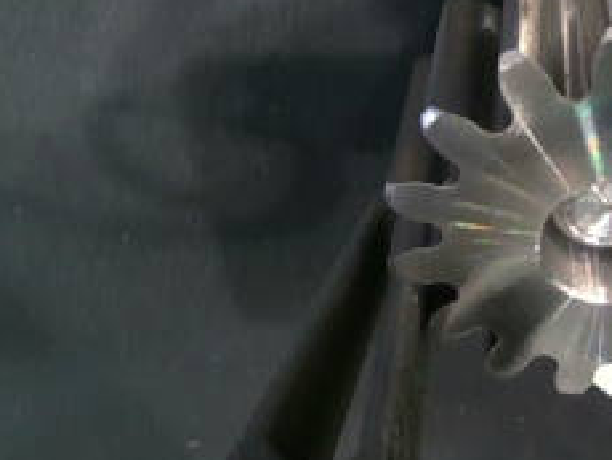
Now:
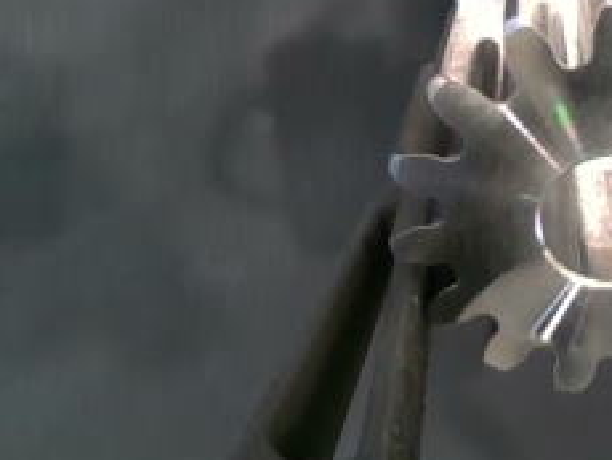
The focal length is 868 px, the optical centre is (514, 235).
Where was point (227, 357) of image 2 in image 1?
out of view
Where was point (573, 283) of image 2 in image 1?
moved
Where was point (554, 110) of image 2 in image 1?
moved
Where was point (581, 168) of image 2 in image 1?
moved
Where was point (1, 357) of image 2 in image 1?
out of view
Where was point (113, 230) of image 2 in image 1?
[44, 369]
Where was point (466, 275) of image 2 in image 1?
on the gripper
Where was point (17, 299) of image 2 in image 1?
out of view
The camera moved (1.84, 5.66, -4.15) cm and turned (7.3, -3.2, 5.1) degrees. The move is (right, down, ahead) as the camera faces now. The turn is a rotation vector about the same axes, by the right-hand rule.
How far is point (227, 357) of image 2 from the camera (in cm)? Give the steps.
Match in image 1: out of view, so can't triangulate
Estimated depth ≈ 22.6 cm
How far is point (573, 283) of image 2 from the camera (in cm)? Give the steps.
Match in image 1: it moved, so can't triangulate
Estimated depth ≈ 10.0 cm
